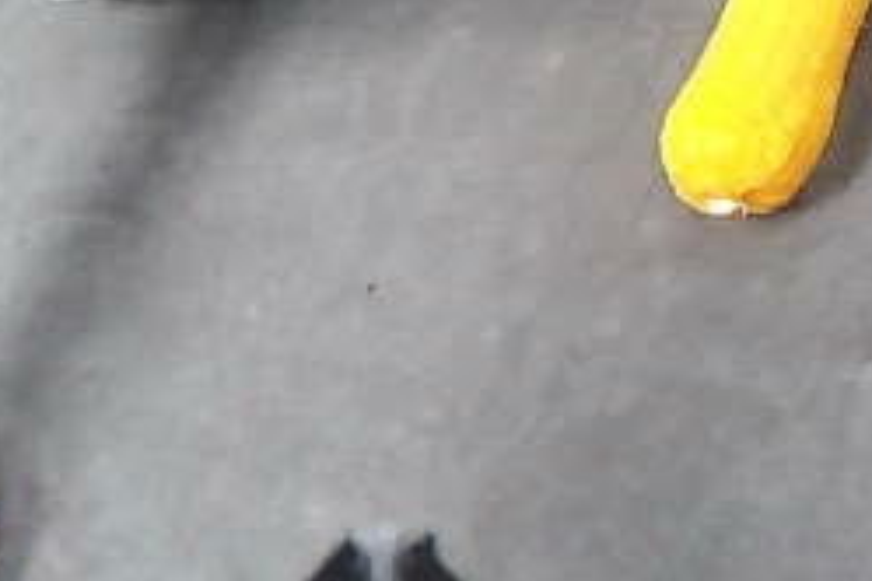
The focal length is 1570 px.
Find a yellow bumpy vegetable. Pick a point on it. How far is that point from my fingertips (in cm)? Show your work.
Where the fingertips would meet: pixel (394, 576), depth ≈ 13.4 cm
Yellow bumpy vegetable: pixel (754, 110), depth ≈ 45.0 cm
Ahead = object depth − fingertip depth = 45.0 − 13.4 = 31.6 cm
Right of the fingertips ≈ 10.3 cm
Down from the fingertips ≈ -7.2 cm
Distance = √(ahead² + right² + down²) = √(31.6² + 10.3² + (-7.2)²) = 34.0 cm
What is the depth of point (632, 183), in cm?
51.4
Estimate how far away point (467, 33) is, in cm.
60.1
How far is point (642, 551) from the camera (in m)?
0.44
